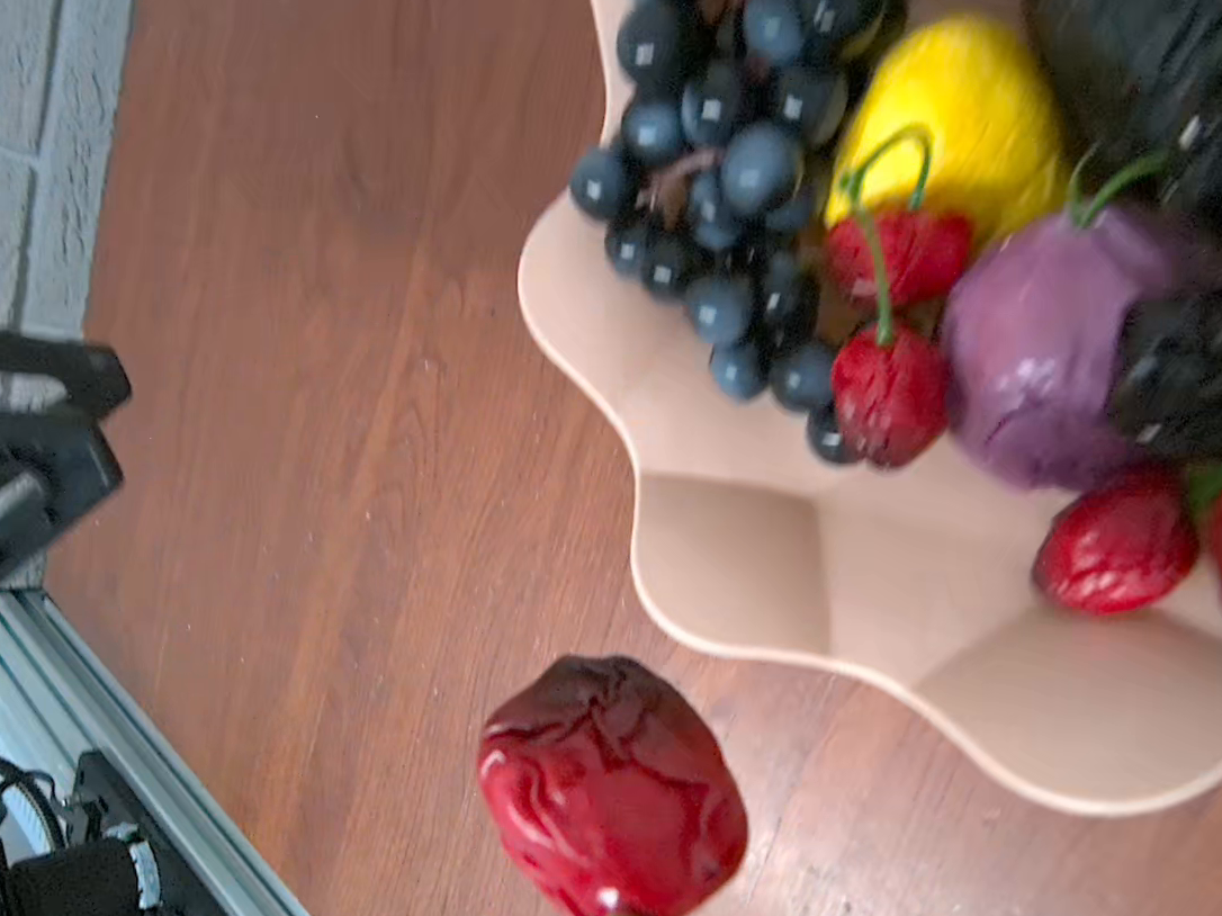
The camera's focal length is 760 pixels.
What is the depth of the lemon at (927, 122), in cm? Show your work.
Physical span ≈ 4.5 cm
Endpoints: (855, 114), (1061, 138)
Span in pixels = √((1061 - 855)² + (138 - 114)²) = 207 px
Distance = focal length · physical span / span in pixels = 760 · 4.5 / 207 = 16.5 cm
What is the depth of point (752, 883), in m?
0.25
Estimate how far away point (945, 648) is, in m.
0.17
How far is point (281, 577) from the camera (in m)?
0.41
